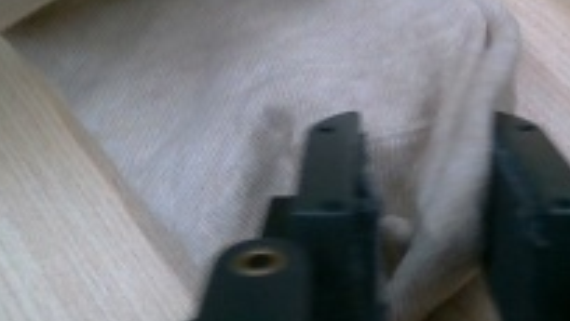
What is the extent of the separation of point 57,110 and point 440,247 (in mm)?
93

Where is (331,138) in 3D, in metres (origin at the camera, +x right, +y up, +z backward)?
(0.007, 0.003, -0.087)

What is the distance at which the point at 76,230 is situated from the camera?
12.9cm

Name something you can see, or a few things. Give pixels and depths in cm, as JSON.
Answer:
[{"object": "beige sock", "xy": [266, 48], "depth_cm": 12.0}]

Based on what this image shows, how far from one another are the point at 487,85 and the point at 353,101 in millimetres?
24

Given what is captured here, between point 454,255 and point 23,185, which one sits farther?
point 23,185

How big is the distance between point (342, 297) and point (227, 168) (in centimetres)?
4.2

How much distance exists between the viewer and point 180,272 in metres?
0.114

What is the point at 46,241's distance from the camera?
0.129 meters

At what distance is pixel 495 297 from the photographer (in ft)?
0.255

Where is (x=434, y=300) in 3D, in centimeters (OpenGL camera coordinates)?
(2.2, -2.0, -8.6)

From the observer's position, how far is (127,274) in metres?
0.123

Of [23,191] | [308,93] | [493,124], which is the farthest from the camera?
[23,191]

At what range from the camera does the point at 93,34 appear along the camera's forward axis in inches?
5.22

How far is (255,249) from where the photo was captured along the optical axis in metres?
0.068

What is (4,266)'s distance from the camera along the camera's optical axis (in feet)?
0.423

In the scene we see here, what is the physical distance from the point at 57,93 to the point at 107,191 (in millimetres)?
27

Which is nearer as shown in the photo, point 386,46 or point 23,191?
point 386,46
